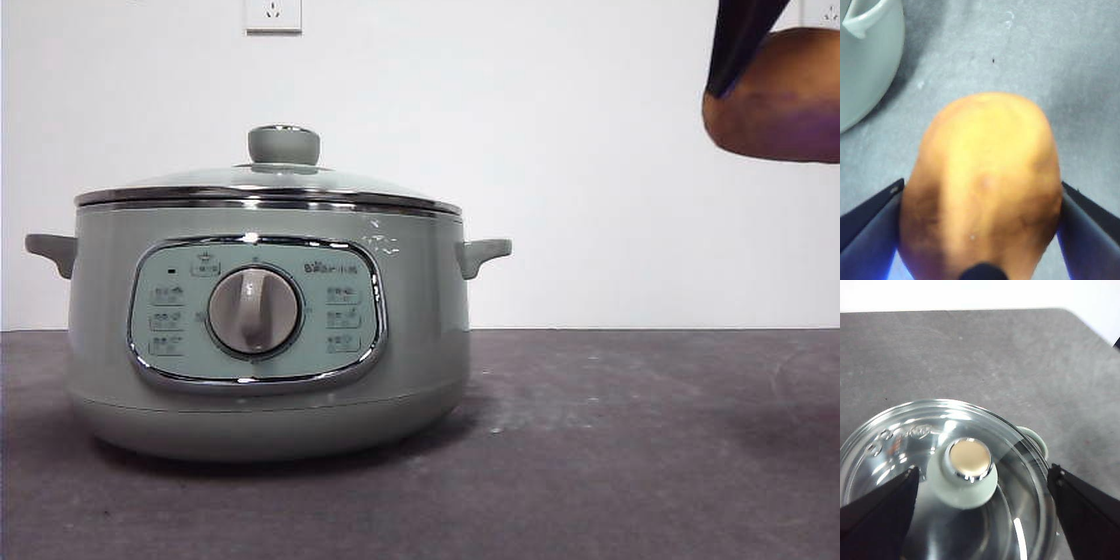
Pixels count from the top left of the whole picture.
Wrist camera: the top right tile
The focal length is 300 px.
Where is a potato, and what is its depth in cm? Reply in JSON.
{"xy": [981, 190], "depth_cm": 9.7}
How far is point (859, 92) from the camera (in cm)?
28.8
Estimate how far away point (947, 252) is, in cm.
9.8
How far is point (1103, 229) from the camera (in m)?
0.097
